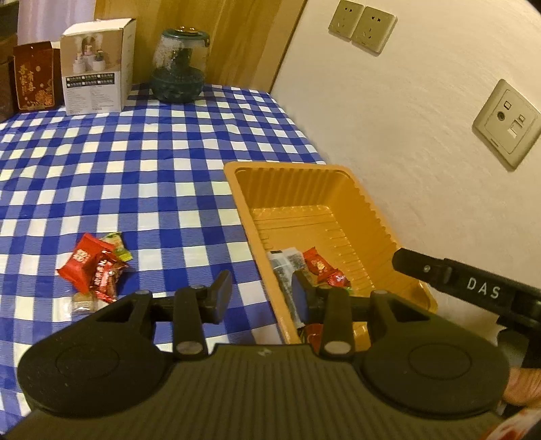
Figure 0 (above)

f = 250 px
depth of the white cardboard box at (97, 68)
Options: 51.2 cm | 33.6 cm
33.6 cm
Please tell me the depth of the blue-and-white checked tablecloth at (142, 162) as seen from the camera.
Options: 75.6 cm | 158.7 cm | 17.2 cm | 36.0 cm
36.0 cm
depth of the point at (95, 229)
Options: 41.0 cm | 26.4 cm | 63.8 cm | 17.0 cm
26.4 cm
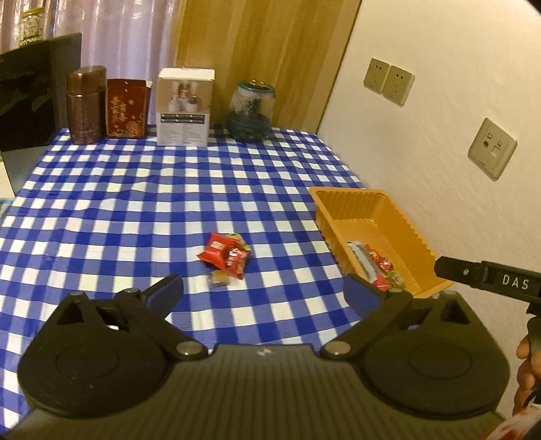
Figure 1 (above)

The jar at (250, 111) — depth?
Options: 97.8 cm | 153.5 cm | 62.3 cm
62.3 cm
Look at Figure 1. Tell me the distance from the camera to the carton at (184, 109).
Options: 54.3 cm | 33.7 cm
54.3 cm
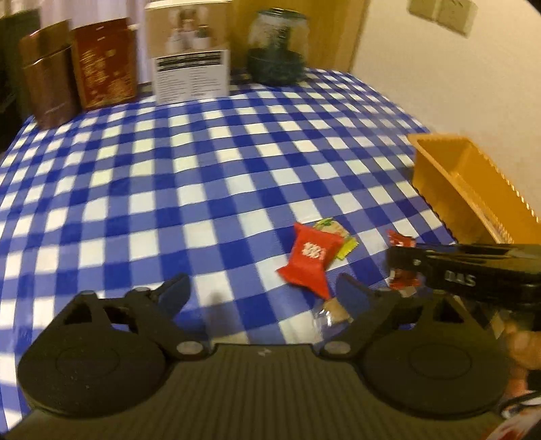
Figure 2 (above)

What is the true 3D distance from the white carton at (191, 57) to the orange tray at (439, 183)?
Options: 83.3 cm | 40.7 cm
40.7 cm
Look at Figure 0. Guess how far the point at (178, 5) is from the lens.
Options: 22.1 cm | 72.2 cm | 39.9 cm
39.9 cm
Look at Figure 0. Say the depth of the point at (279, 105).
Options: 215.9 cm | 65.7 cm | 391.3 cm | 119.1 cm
65.7 cm
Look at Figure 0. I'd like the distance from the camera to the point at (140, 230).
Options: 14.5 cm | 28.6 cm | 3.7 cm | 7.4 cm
28.6 cm
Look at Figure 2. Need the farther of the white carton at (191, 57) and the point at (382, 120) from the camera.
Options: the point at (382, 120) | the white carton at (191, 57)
the point at (382, 120)
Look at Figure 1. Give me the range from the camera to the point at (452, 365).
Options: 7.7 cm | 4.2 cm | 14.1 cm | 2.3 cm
4.2 cm
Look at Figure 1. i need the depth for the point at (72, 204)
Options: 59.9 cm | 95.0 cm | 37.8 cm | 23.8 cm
37.8 cm
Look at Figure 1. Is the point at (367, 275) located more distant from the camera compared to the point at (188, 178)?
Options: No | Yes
No
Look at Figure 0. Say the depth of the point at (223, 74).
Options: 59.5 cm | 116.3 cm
59.5 cm
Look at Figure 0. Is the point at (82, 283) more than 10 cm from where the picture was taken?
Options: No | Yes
Yes
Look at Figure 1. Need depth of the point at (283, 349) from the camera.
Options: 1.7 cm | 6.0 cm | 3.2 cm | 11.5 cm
6.0 cm
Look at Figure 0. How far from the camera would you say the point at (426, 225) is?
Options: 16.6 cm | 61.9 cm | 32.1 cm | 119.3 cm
32.1 cm
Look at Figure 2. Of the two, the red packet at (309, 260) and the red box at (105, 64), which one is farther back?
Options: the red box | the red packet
the red box
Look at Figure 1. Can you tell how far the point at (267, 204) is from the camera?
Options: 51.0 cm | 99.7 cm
51.0 cm
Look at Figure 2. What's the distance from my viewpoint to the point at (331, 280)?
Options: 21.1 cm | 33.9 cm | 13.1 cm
21.1 cm
